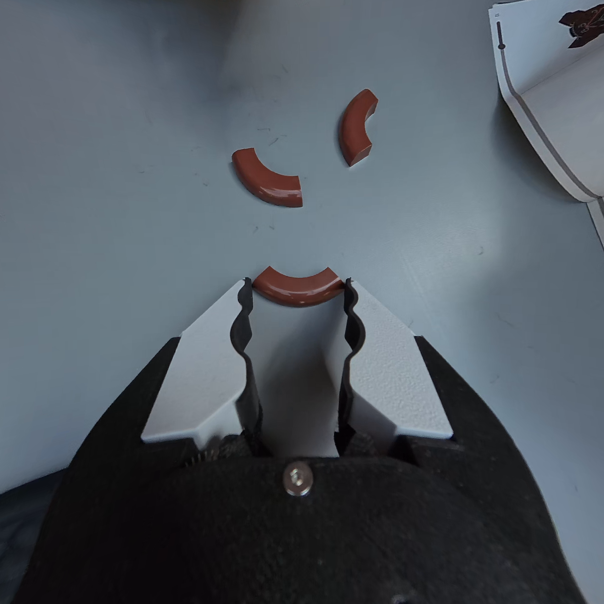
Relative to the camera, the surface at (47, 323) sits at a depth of 14.8 cm.
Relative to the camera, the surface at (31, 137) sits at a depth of 16.8 cm.
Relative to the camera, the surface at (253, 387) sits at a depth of 7.6 cm.
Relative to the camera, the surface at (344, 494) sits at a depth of 4.8 cm.
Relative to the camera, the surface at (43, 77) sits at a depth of 17.6 cm.
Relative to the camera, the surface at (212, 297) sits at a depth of 15.4 cm.
